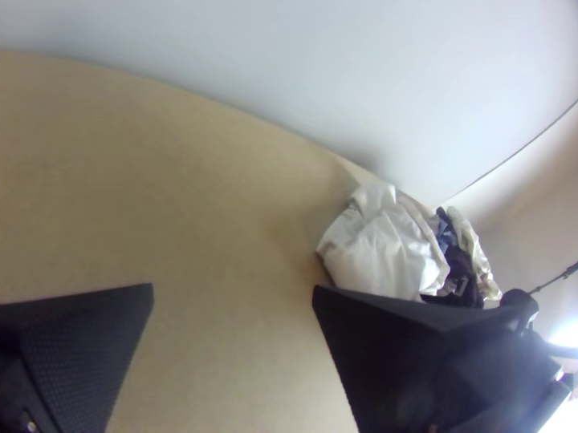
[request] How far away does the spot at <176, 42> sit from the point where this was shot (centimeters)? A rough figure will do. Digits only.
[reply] 38
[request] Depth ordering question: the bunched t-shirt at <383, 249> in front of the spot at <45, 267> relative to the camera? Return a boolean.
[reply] False
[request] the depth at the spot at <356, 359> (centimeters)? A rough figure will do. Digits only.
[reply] 8
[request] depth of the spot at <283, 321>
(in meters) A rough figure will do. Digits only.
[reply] 0.29
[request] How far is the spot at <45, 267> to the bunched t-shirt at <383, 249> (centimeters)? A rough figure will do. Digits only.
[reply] 39
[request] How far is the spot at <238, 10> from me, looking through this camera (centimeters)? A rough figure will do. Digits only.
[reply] 36
